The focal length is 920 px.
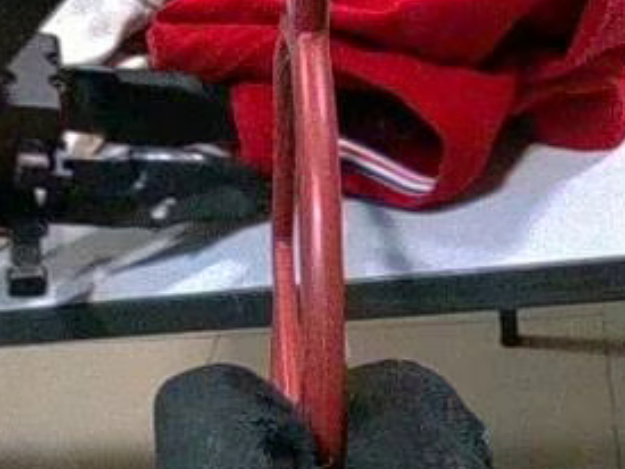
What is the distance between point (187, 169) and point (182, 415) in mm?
226

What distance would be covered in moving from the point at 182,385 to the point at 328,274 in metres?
0.018

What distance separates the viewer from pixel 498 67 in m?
0.291

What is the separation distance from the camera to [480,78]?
28.7 centimetres

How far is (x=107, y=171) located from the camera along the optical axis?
0.292m

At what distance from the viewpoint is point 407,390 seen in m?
0.088

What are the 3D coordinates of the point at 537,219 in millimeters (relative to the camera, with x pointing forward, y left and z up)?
(286, -67, 4)

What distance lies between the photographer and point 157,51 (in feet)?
1.106

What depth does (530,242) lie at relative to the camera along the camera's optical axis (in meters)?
0.278

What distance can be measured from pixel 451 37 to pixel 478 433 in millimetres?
209

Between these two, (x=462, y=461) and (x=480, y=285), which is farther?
(x=480, y=285)

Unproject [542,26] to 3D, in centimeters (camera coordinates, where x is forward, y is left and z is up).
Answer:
(28.7, -6.8, 6.1)

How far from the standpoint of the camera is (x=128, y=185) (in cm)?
29.4

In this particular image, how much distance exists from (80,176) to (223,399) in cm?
21.8

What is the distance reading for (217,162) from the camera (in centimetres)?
30.9

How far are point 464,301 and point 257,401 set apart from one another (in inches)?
8.13

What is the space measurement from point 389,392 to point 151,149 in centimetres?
24.4

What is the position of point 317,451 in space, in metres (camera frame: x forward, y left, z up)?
(0.080, 0.000, -0.019)

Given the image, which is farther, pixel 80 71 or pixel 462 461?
pixel 80 71

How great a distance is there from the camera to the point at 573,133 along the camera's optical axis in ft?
1.024
